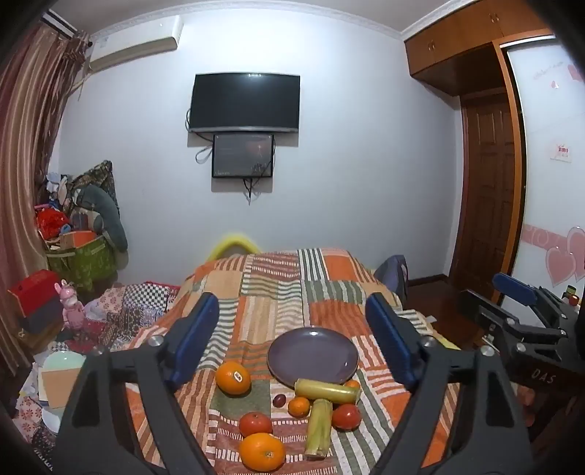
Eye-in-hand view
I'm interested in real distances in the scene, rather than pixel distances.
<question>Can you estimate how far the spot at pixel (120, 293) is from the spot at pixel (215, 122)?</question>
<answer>3.7 ft</answer>
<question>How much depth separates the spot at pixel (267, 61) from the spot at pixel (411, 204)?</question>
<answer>1.6 ft</answer>
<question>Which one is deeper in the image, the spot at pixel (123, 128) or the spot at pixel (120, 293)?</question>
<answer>the spot at pixel (123, 128)</answer>
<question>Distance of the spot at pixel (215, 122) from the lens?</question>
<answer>4.1 ft</answer>
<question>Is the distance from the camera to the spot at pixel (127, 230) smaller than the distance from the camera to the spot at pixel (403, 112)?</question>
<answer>yep</answer>
